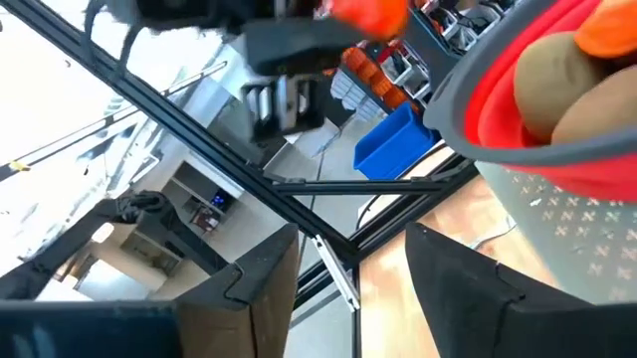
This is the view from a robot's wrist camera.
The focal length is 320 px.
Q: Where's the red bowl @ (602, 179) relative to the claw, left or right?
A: right
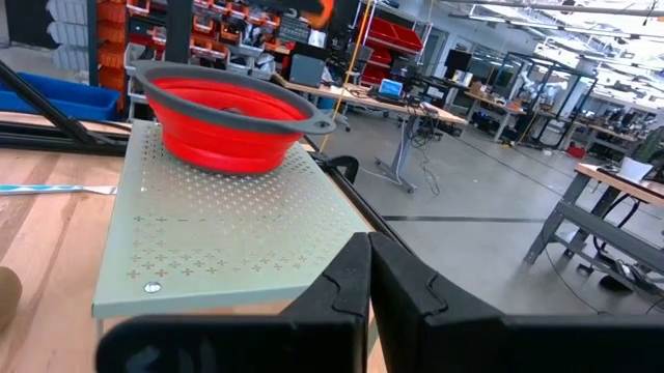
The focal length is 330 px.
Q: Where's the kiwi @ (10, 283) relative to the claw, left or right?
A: left
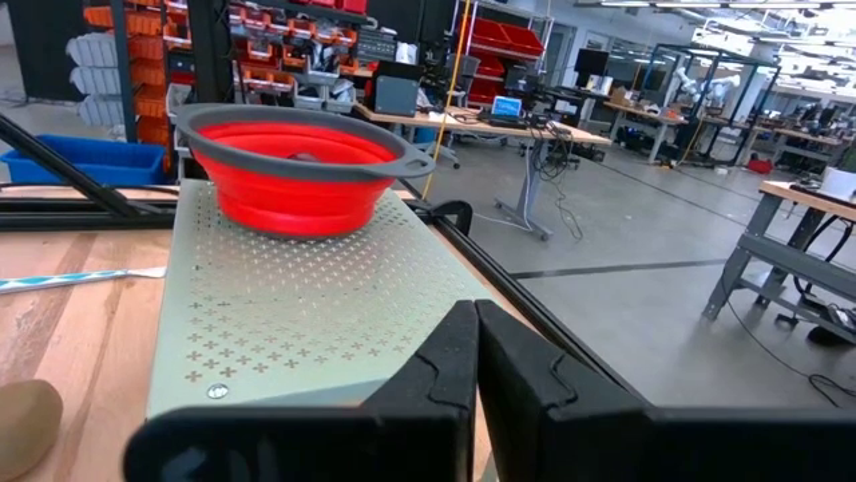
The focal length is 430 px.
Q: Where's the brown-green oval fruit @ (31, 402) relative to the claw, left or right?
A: left
